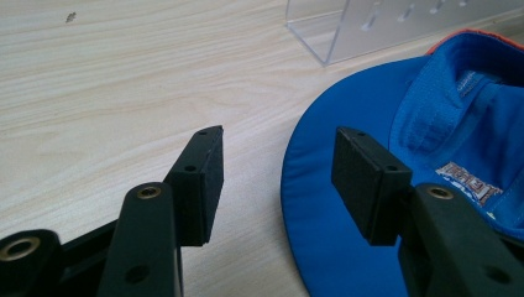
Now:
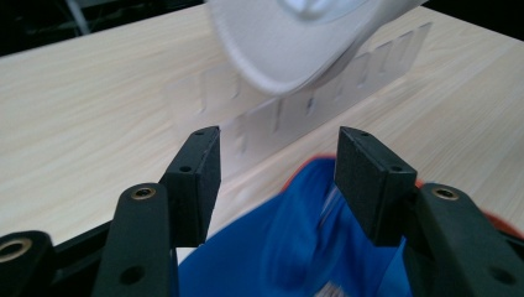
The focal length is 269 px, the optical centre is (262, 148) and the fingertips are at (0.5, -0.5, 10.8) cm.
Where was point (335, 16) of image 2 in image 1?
out of view
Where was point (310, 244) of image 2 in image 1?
[456, 108]
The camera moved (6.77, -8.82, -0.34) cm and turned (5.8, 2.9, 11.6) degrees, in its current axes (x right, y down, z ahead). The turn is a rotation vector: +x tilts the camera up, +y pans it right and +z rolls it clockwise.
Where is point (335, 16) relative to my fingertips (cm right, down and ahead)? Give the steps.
Same point in image 1: out of view, so can't triangulate
Estimated depth ~ 18.6 cm
Right of the camera = (x - centre x) * depth / focal length = (335 - 262) * 18.6 / 269 = 5.0 cm
Down from the camera = (y - centre y) * depth / focal length = (16 - 148) * 18.6 / 269 = -9.1 cm
Offset = (right, down, depth) - fingertips = (5.0, -9.1, 18.6) - (0.5, -0.5, 10.8) = (4.5, -8.6, 7.8) cm
If I closed now, would that point be between the fingertips? no
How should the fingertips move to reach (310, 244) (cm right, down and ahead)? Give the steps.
Same point in image 1: (456, 108)
Lens distortion: small
Corrected for the turn = (456, 108) rotated by (-5.8, -2.9, -11.6) degrees = (425, 101)
Shift in y = 101 - 244 = -143 px
Pixels from centre = 101 - 148 = -47 px
Depth = (focal length * move down - pixels from centre * move ahead) / shift = (269 * (-8.82) - (-47) * (-0.34)) / (-143) = (-2372.58 - 15.98) / (-143) = -2388.56 / (-143) = 16.7 cm
Right of the camera = (x - centre x) * depth / focal length = (310 - 262) * 16.7 / 269 = 3.0 cm
Down from the camera = (y - centre y) * depth / focal length = (244 - 148) * 16.7 / 269 = 6.0 cm
Offset = (right, down, depth) - fingertips = (3.0, 6.0, 16.7) - (0.5, -0.5, 10.8) = (2.5, 6.5, 5.9) cm
If I closed now, would that point be between the fingertips? no
